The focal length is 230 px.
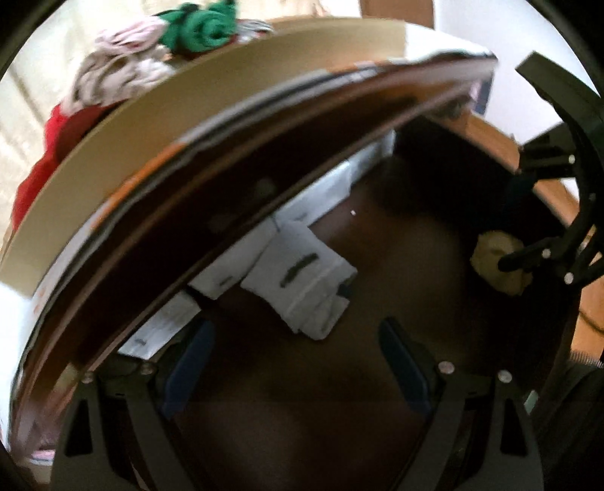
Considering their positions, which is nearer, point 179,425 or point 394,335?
point 394,335

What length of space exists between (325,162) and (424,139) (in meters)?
0.168

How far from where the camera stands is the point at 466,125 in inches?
11.08

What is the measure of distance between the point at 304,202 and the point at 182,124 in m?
0.141

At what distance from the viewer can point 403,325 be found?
0.177m

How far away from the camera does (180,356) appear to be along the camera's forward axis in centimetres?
7.7

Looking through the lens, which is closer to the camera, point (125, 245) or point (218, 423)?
point (125, 245)

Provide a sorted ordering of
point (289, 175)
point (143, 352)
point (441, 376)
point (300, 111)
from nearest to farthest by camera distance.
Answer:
1. point (441, 376)
2. point (300, 111)
3. point (289, 175)
4. point (143, 352)

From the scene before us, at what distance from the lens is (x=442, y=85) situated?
5.67 inches

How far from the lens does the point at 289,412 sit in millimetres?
161

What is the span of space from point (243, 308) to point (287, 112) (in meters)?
0.175

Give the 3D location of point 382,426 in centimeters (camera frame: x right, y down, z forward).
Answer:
(7.1, 13.6, 14.1)

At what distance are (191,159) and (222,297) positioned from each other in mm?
168

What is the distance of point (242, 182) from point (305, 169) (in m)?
0.042

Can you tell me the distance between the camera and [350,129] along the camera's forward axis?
11.7 centimetres

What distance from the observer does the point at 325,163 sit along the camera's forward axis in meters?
0.131

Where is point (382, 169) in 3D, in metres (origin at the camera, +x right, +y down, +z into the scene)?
(0.110, -0.112, 0.260)

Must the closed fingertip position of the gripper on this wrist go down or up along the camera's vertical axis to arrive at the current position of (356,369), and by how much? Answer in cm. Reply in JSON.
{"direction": "down", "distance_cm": 5.6}

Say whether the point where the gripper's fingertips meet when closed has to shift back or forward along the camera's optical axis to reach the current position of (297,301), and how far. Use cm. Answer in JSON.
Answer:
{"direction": "forward", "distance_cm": 4.8}

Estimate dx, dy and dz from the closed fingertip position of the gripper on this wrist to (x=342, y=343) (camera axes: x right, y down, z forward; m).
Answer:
(0.040, 0.037, 0.052)

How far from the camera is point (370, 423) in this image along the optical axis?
144 mm

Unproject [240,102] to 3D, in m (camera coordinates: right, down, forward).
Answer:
(-0.024, -0.069, 0.084)

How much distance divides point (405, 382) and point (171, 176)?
122mm

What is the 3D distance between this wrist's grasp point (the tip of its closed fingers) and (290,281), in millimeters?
58

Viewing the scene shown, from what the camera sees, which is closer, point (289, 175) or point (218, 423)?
point (289, 175)

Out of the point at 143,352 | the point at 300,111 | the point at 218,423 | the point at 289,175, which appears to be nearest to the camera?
the point at 300,111

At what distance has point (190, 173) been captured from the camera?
7.7 centimetres
